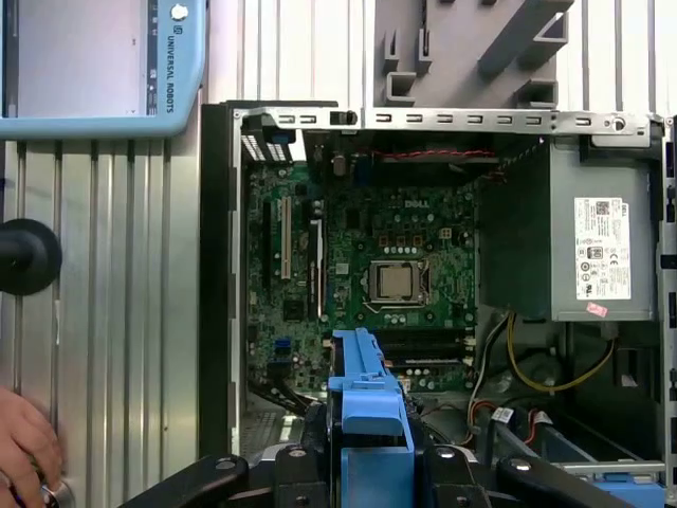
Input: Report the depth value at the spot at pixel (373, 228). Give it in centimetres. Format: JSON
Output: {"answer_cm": 45.1}
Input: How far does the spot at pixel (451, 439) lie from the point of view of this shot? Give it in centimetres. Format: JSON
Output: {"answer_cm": 43.9}
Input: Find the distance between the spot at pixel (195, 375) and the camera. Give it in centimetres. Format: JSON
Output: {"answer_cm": 46.2}
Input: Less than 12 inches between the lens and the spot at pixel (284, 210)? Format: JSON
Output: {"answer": false}
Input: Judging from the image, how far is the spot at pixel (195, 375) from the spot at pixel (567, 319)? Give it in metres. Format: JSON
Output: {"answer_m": 0.371}
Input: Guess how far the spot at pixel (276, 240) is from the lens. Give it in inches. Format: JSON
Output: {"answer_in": 17.5}
